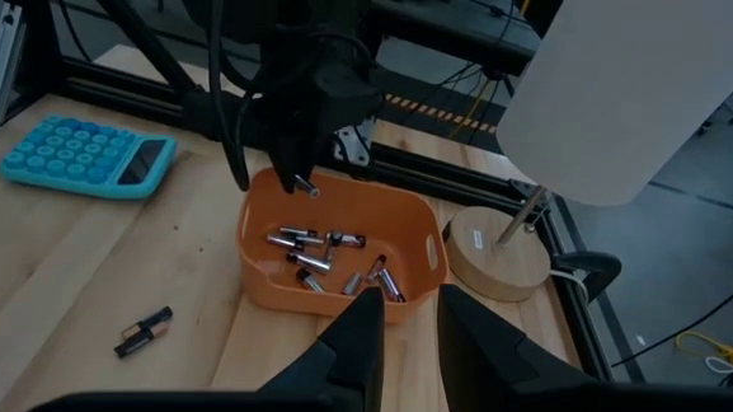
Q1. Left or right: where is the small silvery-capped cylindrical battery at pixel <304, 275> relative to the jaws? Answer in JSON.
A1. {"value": "left"}

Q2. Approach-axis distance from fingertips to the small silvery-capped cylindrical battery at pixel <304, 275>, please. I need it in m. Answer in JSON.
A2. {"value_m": 0.297}

